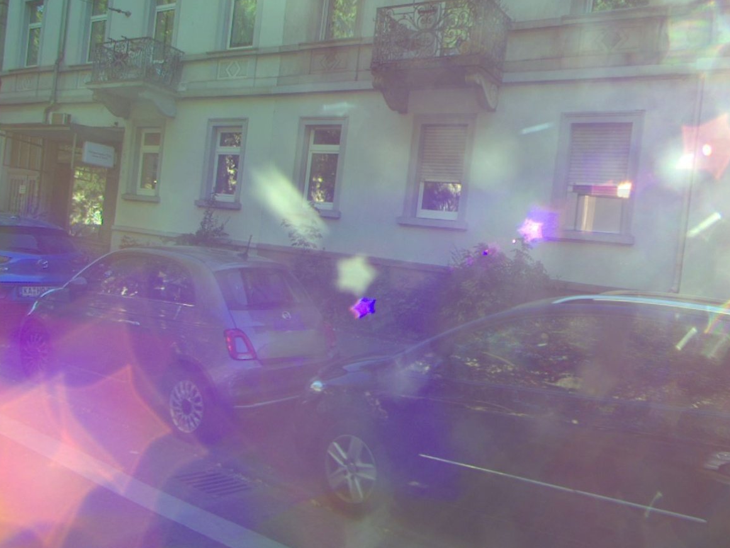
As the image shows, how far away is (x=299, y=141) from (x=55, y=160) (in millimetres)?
9297

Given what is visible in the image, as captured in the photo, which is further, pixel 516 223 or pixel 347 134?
pixel 347 134

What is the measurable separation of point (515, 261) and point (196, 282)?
620 centimetres

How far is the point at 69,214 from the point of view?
1820cm

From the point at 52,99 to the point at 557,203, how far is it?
1532 centimetres

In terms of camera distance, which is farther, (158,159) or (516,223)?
(158,159)

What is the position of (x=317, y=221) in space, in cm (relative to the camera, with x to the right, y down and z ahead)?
(-96, -105, 1301)

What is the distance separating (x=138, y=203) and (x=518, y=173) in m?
10.5

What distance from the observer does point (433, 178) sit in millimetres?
11614

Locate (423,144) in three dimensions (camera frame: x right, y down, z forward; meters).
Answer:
(1.11, -2.35, 11.74)

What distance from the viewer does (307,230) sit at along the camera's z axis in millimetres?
12415

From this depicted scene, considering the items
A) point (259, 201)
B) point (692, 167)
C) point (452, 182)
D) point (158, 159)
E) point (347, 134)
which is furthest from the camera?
point (158, 159)

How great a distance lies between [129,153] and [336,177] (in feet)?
18.8

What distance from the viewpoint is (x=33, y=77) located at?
772 inches

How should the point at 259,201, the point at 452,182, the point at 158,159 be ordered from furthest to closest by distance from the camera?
the point at 158,159 > the point at 259,201 > the point at 452,182

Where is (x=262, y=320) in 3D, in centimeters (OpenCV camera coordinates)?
(-87, 38, 542)

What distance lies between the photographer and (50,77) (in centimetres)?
1913

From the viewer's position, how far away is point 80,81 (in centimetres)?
1843

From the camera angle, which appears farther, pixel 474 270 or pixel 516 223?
pixel 516 223

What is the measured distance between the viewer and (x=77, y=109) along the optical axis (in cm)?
1848

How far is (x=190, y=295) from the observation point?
218 inches

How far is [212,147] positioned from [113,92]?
10.6 feet

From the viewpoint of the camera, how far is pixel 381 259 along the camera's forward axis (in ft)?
39.3
